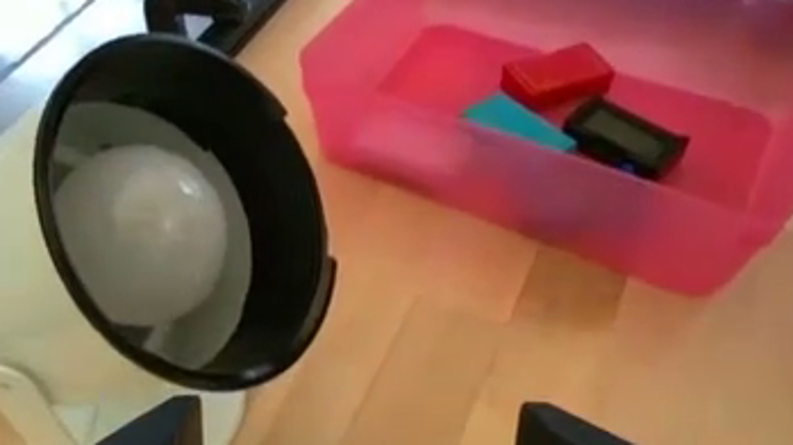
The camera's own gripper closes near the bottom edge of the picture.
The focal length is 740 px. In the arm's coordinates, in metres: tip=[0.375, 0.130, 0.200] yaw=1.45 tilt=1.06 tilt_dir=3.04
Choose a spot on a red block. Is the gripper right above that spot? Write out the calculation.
Red block: at (557, 73)
Where the gripper would land: below the picture
Error right in the picture ≈ 0.152 m
Error up in the picture ≈ 0.352 m
Picture right, in the arm's axes = (cos(yaw), sin(yaw)) = (cos(1.45), sin(1.45)) = (0.121, 0.993)
Picture up, in the arm's axes = (-sin(yaw), cos(yaw)) = (-0.993, 0.121)
Move = error right × picture right + error up × picture up = 0.152 × (0.121, 0.993) + 0.352 × (-0.993, 0.121) = (-0.331, 0.194) m
New position = tip + move = (0.375, 0.130) + (-0.331, 0.194) = (0.044, 0.324) m
Distance to move = √((-0.331)² + 0.194²) = 0.384 m
Lined up (within 0.02 m)? 0.384 ≥ 0.02, so no
